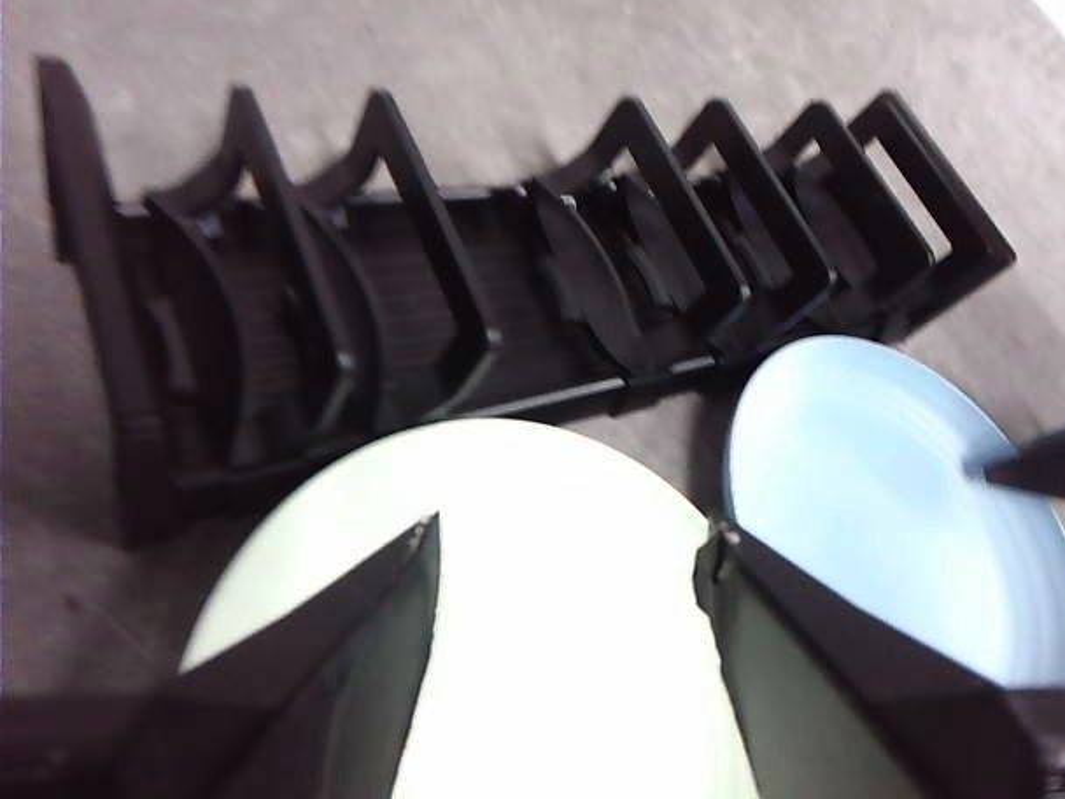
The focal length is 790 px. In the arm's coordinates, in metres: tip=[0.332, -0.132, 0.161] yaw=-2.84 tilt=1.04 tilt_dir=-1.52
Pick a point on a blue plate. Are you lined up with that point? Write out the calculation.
Blue plate: at (853, 440)
Spot straight below the gripper: (382, 735)
Offset right in the image: about 0.213 m
Offset up in the image: about 0.153 m
Image right, in the arm's axes = (cos(yaw), sin(yaw)) = (cos(-2.84), sin(-2.84)) = (-0.955, -0.297)
Image up, in the arm's axes = (-sin(yaw), cos(yaw)) = (0.297, -0.955)
Move = offset right * image right + offset up * image up = 0.213 * (-0.955, -0.297) + 0.153 * (0.297, -0.955) = (-0.158, -0.209) m
New position = tip + move = (0.332, -0.132) + (-0.158, -0.209) = (0.174, -0.341) m
Length of the move = sqrt((-0.158)^2 + (-0.209)^2) = 0.262 m
Lined up (within 0.02 m)? 0.262 >= 0.02, so no
